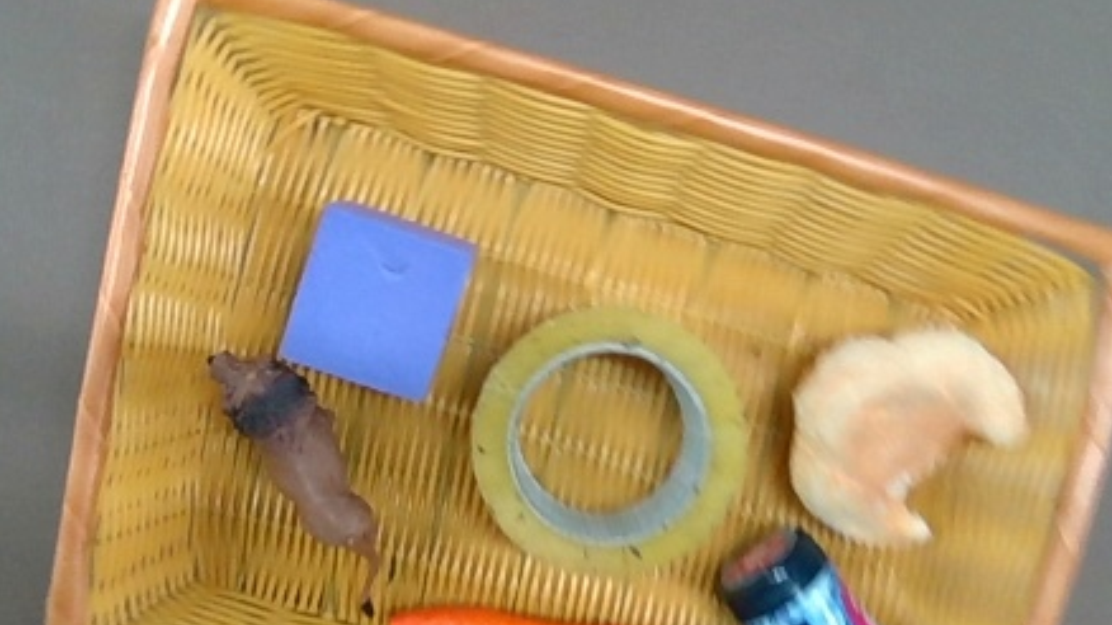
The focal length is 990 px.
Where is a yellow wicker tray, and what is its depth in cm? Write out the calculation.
Location: (285, 102)
Opposite edges: (96, 314), (1068, 593)
Apparent size = sqrt((1068 - 96)^2 + (593 - 314)^2) = 1011 px
Actual size: about 39.8 cm
Depth = focal length * actual size / apparent size = 990 * 39.8 / 1011 = 39.0 cm
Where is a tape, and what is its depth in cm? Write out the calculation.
Location: (668, 522)
Opposite edges: (473, 440), (745, 440)
Apparent size = 745 - 473 = 272 px
Actual size: about 11.0 cm
Depth = focal length * actual size / apparent size = 990 * 11.0 / 272 = 40.0 cm
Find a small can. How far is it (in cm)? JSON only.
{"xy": [788, 598], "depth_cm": 41.2}
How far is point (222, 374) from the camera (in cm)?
37.5
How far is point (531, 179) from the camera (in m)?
0.428
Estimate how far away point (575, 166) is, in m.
0.410
